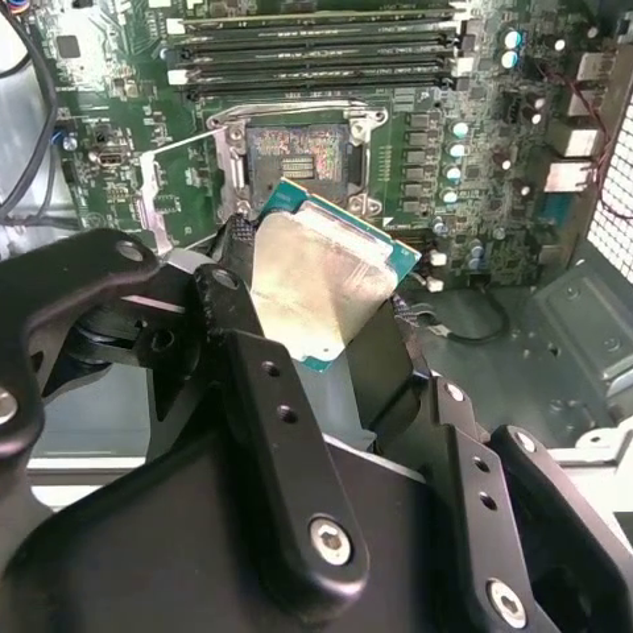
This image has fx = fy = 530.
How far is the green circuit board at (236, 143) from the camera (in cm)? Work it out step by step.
Real size ≈ 28.1 cm
Edges: (63, 143), (543, 143)
Size in the image = 543 − 63 = 480 px
Distance from the camera = focal length × real size / size in the image = 530 × 28.1 / 480 = 31.0 cm
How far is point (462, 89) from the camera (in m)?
0.269
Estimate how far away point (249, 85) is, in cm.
28.6
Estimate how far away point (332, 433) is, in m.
0.266
